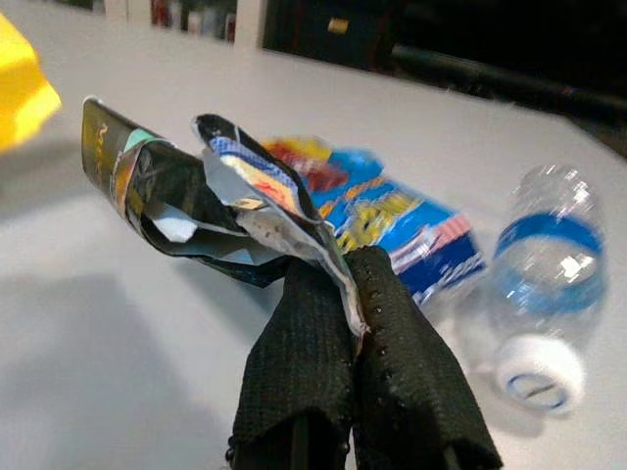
crumpled dark foil wrapper (x, y): (177, 205)
